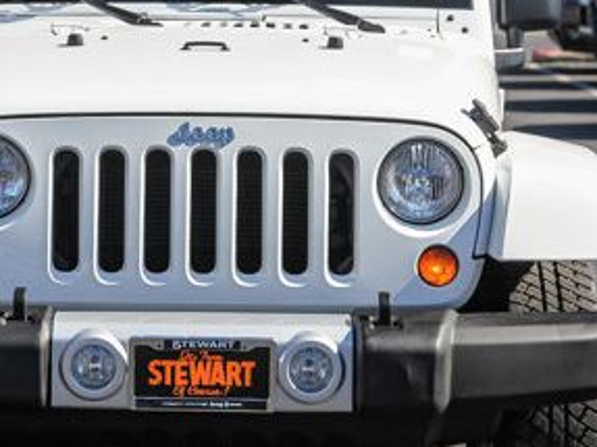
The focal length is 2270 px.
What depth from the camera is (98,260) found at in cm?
552

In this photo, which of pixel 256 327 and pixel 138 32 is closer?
pixel 256 327

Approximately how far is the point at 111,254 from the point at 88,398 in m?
0.42

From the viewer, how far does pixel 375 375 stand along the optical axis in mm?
5303

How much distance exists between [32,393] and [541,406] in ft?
4.05

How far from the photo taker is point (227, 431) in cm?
539

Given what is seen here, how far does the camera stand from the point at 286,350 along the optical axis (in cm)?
529

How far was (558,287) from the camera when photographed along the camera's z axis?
5766 mm

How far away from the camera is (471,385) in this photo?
5367 millimetres

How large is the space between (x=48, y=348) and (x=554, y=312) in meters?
1.24

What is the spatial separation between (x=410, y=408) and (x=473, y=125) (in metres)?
0.79

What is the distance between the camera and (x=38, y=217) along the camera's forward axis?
552 centimetres

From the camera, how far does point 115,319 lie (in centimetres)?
535

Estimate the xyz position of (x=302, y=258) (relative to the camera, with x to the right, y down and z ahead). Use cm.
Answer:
(1, 9, 557)

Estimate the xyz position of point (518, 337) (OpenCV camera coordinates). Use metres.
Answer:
(0.52, 0.27, 5.40)

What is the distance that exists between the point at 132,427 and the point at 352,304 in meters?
0.63

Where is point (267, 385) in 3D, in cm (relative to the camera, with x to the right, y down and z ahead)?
(-7, 38, 531)

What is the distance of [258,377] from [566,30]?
19.8 meters

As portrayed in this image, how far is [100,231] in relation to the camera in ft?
18.2
